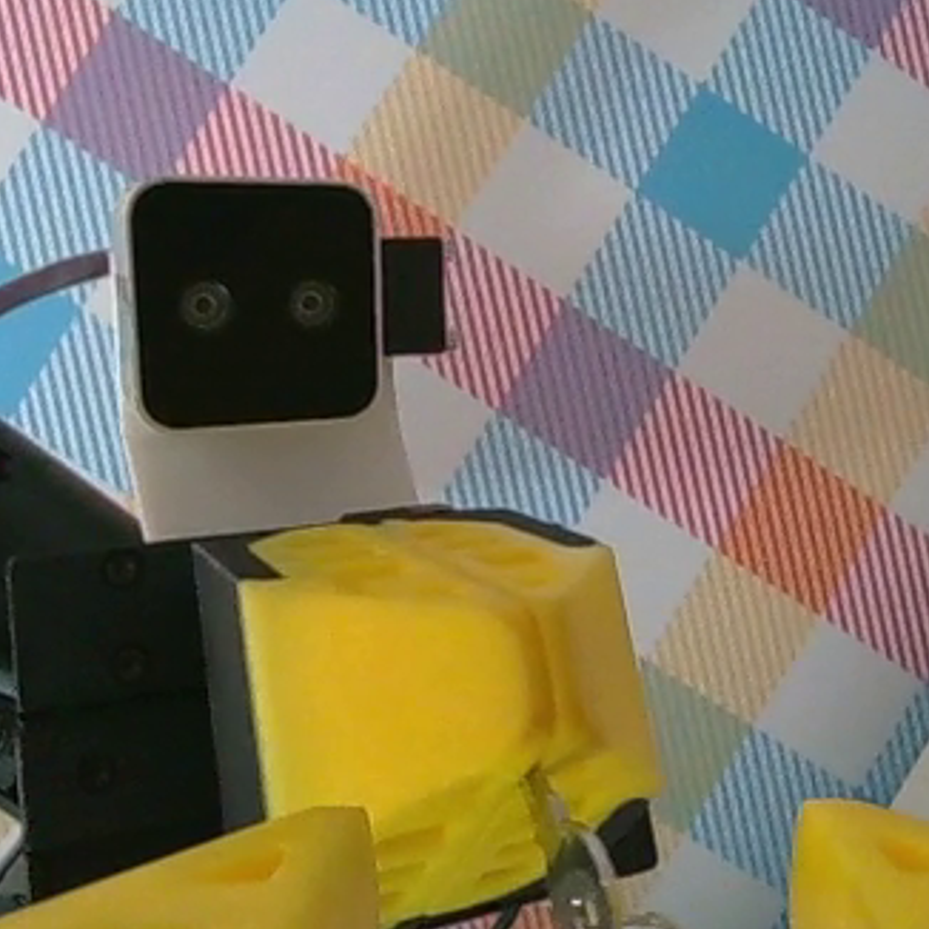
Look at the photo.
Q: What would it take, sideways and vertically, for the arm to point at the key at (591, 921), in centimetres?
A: Shift 0.2 cm to the right and 2.9 cm down.
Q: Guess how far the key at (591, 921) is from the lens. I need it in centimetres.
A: About 12.2 cm from the camera.
